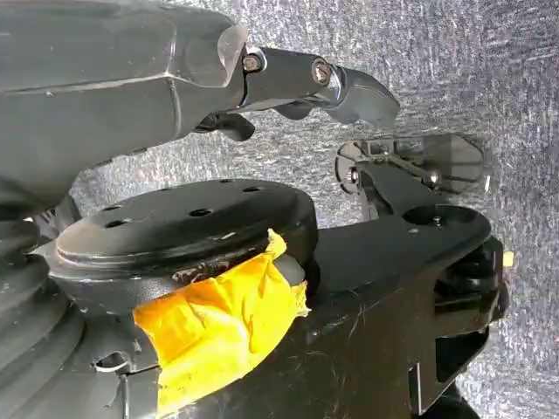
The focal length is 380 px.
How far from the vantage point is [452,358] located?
0.665ft

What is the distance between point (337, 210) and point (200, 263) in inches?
21.44

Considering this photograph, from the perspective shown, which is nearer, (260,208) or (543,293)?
(260,208)

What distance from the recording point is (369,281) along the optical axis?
0.505 ft

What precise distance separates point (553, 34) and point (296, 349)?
20.05 inches

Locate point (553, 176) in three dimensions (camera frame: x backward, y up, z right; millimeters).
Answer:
(-463, 43, 357)

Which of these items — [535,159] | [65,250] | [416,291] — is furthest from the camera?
[535,159]

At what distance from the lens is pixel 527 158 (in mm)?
473

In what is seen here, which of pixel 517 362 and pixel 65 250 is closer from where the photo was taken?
pixel 65 250

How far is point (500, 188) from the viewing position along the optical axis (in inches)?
19.67

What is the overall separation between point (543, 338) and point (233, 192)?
0.587 metres

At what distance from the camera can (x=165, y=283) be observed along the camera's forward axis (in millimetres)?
111

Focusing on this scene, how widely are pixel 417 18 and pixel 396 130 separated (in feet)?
0.501

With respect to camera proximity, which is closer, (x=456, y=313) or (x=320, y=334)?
(x=320, y=334)

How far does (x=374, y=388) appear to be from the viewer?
6.22 inches

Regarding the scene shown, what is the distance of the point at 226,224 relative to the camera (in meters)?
0.127

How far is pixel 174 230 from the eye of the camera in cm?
12.5

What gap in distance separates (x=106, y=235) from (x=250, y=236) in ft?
0.163

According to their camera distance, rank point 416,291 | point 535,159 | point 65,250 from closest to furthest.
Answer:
point 65,250 < point 416,291 < point 535,159

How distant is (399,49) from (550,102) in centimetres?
20.7

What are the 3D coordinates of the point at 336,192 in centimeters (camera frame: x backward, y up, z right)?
(-63.6, 2.9, 9.8)

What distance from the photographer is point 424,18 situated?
49.4cm

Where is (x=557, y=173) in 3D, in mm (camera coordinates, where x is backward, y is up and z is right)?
(-460, 47, 360)
